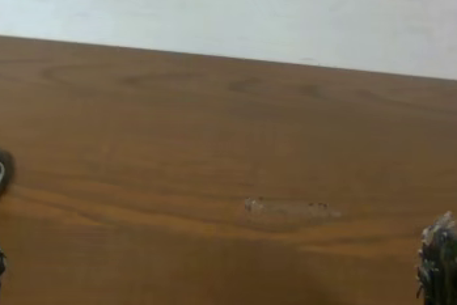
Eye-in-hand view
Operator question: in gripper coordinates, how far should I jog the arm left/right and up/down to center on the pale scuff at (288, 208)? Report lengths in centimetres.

right: 7.4; down: 14.2

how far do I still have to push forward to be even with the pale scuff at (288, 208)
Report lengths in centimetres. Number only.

22.4

